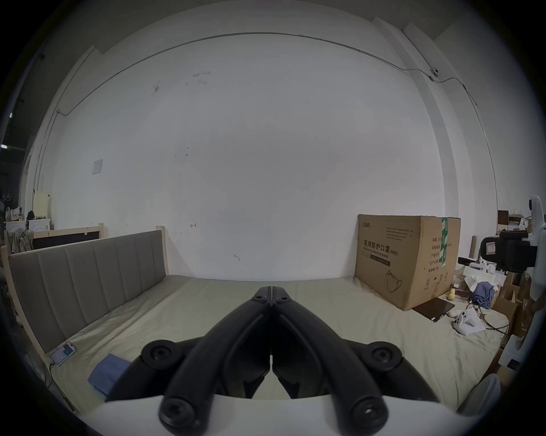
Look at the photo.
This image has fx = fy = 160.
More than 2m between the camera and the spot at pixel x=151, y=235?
no
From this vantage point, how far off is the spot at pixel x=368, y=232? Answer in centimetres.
103.4cm
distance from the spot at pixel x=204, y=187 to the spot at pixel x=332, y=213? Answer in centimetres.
96.7cm
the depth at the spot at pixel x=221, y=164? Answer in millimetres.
1105mm
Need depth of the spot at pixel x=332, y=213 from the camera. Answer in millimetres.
1153mm
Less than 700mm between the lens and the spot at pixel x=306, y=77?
no
